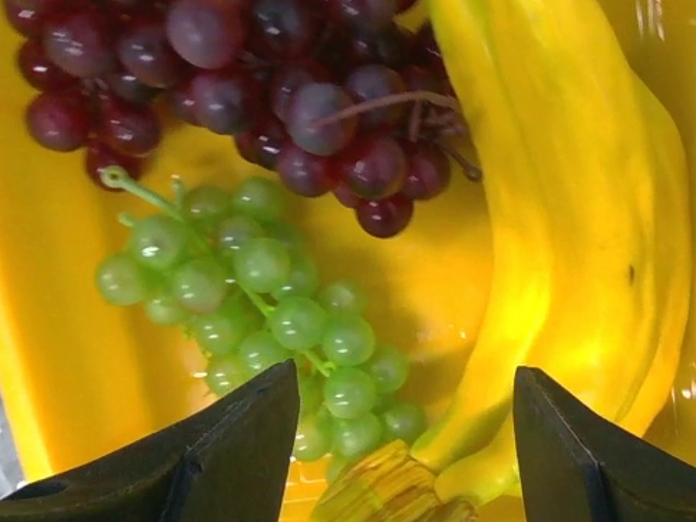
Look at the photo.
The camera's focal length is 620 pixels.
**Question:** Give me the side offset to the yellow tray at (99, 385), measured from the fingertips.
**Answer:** Left by 117 millimeters

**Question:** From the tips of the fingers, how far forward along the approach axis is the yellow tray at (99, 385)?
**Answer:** Roughly 42 millimeters

